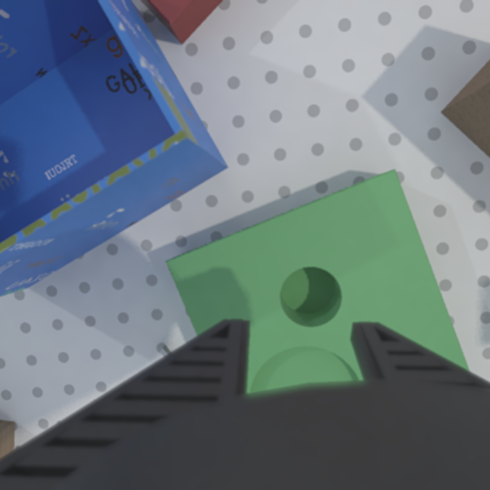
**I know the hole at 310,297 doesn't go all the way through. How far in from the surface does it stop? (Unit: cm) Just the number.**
2.0

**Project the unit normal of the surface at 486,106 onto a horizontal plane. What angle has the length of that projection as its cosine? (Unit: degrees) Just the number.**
0

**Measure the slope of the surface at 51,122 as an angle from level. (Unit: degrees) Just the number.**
0

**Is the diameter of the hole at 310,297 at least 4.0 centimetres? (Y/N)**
N

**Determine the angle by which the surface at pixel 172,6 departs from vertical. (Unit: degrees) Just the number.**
90

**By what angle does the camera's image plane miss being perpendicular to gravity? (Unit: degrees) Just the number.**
8

